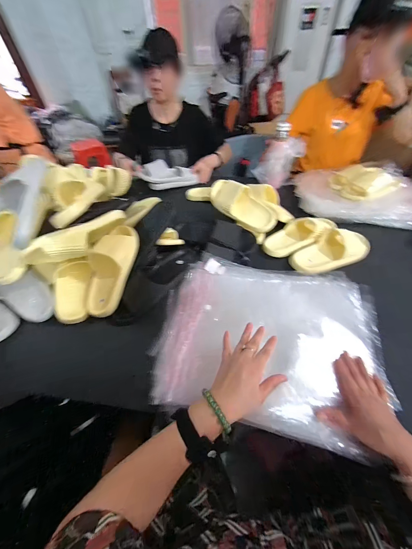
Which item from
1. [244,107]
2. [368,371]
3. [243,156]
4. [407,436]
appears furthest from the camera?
[244,107]

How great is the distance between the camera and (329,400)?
0.388m

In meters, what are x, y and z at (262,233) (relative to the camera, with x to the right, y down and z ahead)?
(0.185, -0.136, 0.719)

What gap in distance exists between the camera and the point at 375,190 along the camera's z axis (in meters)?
0.773

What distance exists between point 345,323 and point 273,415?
261 millimetres

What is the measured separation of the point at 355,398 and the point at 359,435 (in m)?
0.052

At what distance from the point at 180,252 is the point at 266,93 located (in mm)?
2453

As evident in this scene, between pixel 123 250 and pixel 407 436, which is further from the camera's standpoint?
pixel 123 250

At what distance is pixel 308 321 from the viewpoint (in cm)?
51.1

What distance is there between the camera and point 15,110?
1121 millimetres

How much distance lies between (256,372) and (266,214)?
1.722 ft

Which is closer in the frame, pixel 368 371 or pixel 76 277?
pixel 368 371

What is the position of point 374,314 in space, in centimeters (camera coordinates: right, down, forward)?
(37.5, 8.9, 48.4)

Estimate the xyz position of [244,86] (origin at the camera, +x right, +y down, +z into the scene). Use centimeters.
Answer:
(38.9, -191.0, 220.9)

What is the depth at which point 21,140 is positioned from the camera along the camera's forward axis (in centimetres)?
116.7

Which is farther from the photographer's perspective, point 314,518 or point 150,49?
point 150,49

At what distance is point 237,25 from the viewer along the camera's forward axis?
6.247ft

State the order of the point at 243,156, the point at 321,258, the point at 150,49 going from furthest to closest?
the point at 243,156
the point at 150,49
the point at 321,258

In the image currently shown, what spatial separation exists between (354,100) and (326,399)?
113.2 centimetres

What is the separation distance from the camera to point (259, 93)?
2.212 metres

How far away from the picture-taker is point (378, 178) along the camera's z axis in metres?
0.777

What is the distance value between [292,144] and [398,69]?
0.403 m

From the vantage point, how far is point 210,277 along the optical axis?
21.89 inches
